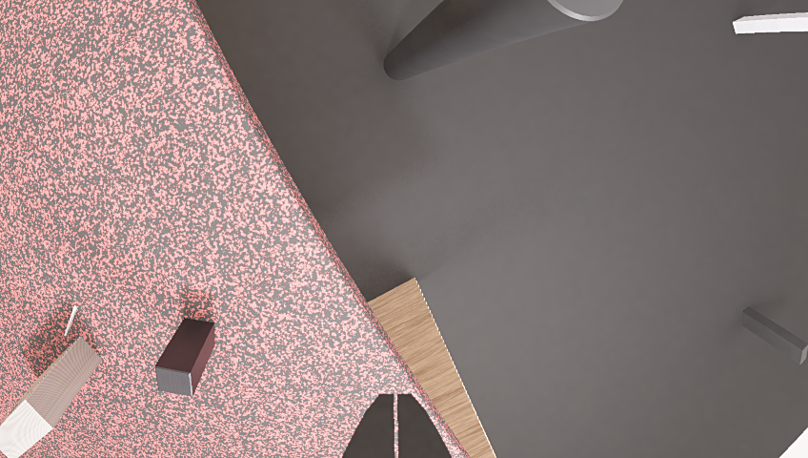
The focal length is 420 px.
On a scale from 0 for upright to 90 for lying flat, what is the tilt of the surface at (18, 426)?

90°

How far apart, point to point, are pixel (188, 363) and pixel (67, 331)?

156 millimetres

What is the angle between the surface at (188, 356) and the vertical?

0°

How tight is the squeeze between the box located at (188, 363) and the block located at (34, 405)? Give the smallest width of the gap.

96 millimetres

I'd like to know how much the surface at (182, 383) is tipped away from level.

0°

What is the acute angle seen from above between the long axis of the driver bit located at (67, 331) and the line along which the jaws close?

51°

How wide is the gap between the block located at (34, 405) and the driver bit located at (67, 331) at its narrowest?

8 millimetres

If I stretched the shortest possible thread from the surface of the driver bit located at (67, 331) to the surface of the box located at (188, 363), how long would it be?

104 millimetres

